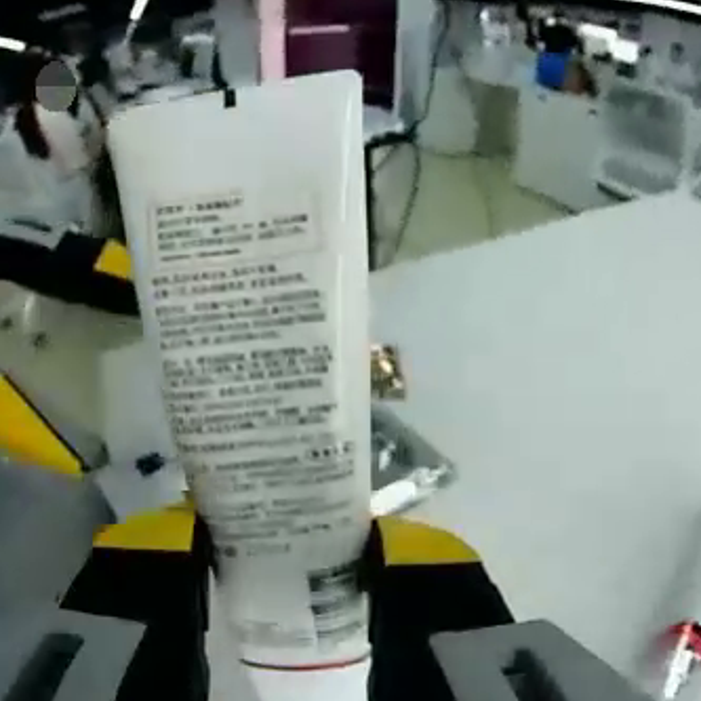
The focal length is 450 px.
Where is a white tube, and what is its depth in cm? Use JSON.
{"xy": [245, 192], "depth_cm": 8.6}
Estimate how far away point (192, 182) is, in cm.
8.6
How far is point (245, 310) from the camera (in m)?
0.087
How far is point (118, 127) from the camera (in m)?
0.084
